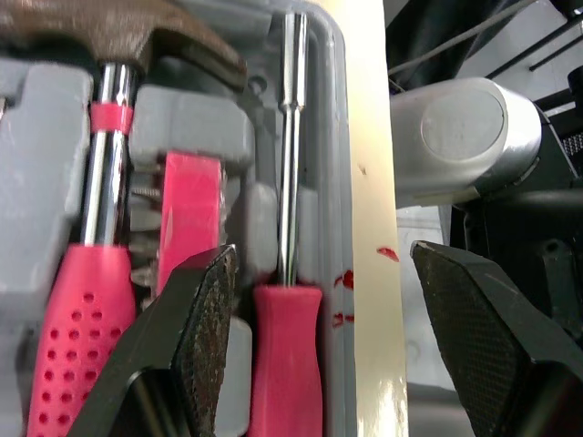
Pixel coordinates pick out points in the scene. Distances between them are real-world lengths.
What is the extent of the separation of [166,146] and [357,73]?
0.296ft

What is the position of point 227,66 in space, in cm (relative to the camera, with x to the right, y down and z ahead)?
(-2.2, -5.1, 11.7)

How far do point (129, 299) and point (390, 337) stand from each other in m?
0.10

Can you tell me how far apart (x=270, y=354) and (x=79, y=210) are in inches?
2.70

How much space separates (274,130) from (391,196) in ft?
0.19

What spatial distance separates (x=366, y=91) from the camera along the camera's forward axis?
0.504 feet

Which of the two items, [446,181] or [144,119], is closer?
[144,119]

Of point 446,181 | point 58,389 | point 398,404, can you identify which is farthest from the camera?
point 446,181

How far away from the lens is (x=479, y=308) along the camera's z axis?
70 millimetres

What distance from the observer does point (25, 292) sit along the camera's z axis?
0.305 ft

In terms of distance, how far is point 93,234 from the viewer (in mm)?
97

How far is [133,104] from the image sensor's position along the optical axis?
0.11 meters

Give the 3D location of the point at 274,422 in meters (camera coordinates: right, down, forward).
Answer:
(-0.006, 0.057, 0.100)

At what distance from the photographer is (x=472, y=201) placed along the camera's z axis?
10.81 inches

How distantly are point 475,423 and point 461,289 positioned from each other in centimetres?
2.7

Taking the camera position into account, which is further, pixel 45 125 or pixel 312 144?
pixel 312 144

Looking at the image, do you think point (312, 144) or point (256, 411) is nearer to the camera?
point (256, 411)

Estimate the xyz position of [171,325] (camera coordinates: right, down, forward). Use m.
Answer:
(-0.023, 0.019, 0.065)

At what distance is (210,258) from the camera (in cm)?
9.5

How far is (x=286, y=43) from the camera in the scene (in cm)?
12.6

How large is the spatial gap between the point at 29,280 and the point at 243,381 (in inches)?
2.50

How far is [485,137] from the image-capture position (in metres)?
0.24

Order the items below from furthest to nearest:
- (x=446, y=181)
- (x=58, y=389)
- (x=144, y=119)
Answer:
(x=446, y=181) → (x=144, y=119) → (x=58, y=389)
